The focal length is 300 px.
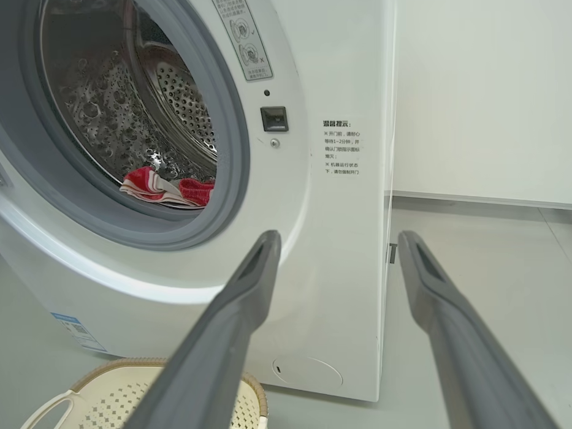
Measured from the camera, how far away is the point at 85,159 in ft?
1.461

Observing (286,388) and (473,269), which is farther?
(473,269)

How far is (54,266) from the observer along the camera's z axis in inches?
17.95

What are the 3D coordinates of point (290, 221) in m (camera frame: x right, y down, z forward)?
(0.004, 0.007, 0.304)

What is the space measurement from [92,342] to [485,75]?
964 millimetres

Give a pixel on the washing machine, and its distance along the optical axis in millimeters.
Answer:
(339, 268), 300 millimeters

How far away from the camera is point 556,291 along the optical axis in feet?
1.904

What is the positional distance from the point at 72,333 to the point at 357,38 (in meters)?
0.670

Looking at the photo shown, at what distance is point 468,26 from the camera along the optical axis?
22.56 inches

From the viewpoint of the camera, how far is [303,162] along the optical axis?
10.35 inches

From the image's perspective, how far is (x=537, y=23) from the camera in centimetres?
52.5

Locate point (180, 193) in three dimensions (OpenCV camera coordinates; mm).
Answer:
(-149, -29, 452)

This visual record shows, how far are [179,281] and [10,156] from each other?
0.785ft

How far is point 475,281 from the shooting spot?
2.089 feet

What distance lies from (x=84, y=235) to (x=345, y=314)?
0.351 m

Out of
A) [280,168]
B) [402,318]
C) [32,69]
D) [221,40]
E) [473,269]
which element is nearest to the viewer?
[221,40]

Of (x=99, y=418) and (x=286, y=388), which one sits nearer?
(x=99, y=418)

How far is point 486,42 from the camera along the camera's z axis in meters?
0.577
